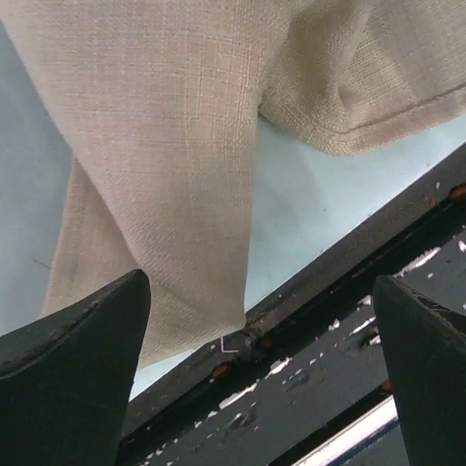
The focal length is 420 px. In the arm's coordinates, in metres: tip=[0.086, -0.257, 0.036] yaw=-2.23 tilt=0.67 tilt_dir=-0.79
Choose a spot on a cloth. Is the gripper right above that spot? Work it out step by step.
Cloth: pixel (337, 69)
Where the gripper would land: (252, 265)
Error right in the picture ≈ 0.033 m
Error up in the picture ≈ 0.078 m
Picture right, in the arm's axes = (cos(yaw), sin(yaw)) = (cos(-2.23), sin(-2.23)) = (-0.612, -0.790)
Picture up, in the arm's axes = (-sin(yaw), cos(yaw)) = (0.790, -0.612)
Move = error right * picture right + error up * picture up = 0.033 * (-0.612, -0.790) + 0.078 * (0.790, -0.612) = (0.041, -0.074) m
New position = tip + move = (0.086, -0.257) + (0.041, -0.074) = (0.127, -0.331) m
Distance to move = sqrt(0.041^2 + (-0.074)^2) = 0.085 m
Lined up (within 0.02 m)? 0.085 >= 0.02, so no
